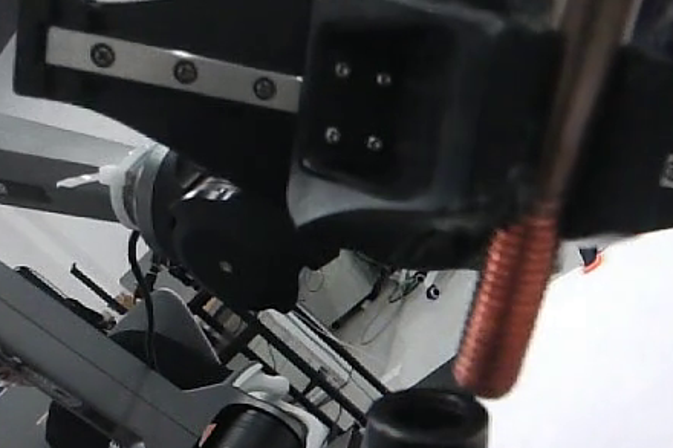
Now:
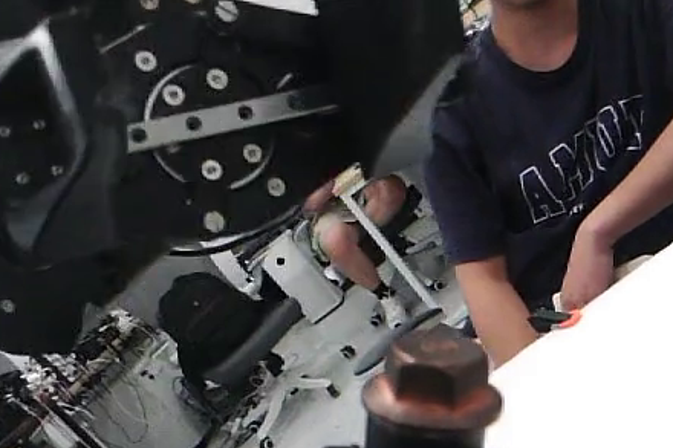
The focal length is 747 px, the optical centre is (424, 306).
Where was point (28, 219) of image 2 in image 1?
moved
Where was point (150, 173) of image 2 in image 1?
moved
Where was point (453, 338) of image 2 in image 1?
moved
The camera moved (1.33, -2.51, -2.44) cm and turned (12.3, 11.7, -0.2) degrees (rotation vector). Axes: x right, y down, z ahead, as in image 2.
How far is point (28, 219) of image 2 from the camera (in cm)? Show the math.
Same point in image 1: it moved, so can't triangulate
Estimated depth: about 19.2 cm
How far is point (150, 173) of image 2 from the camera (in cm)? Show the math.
Same point in image 1: it moved, so can't triangulate
Estimated depth: about 20.8 cm
